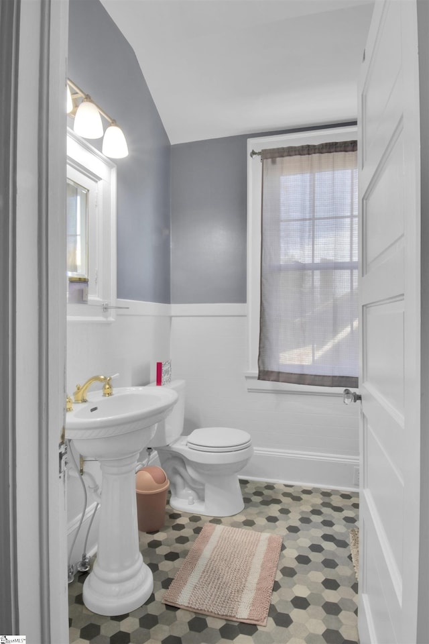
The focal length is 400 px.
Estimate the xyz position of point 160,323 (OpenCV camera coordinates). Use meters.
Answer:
(-0.38, 0.01, 2.83)

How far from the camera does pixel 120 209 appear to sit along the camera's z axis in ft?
7.38

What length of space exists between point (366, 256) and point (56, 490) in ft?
3.71

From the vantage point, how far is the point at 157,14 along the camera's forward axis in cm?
209

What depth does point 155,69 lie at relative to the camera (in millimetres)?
2469

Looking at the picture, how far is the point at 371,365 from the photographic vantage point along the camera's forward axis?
1241mm

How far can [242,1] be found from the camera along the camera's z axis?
197cm

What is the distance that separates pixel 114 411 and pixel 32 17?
1.47 meters

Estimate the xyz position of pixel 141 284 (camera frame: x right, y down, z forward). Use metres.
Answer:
(-0.46, -0.23, 2.52)

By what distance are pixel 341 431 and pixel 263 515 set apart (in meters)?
0.79

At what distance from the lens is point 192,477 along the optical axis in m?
2.48

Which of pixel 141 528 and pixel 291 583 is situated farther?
pixel 141 528

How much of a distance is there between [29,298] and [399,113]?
2.60 ft

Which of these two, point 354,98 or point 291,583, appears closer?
point 291,583

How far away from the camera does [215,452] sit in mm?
2244

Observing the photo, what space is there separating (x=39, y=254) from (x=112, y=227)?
1542 millimetres

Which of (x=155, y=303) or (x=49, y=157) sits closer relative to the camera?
(x=49, y=157)

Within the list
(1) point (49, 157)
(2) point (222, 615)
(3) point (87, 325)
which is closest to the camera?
(1) point (49, 157)

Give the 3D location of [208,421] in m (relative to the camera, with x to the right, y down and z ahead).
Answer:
(-0.04, 0.74, 2.96)

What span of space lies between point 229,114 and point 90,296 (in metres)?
1.64

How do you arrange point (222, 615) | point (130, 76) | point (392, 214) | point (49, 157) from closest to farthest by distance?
point (49, 157) → point (392, 214) → point (222, 615) → point (130, 76)

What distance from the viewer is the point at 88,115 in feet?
5.52

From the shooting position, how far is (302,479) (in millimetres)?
2783
